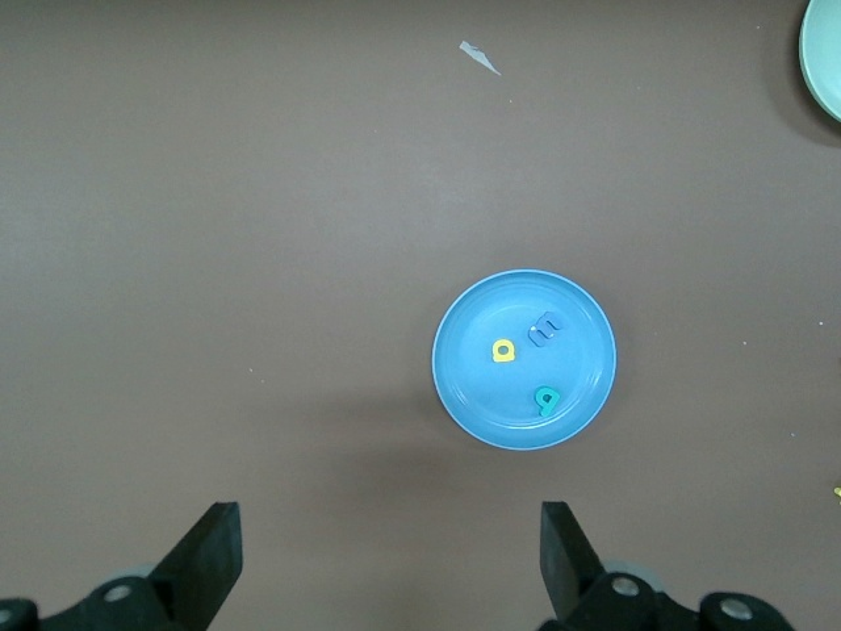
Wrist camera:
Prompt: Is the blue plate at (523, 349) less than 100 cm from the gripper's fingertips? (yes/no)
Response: yes

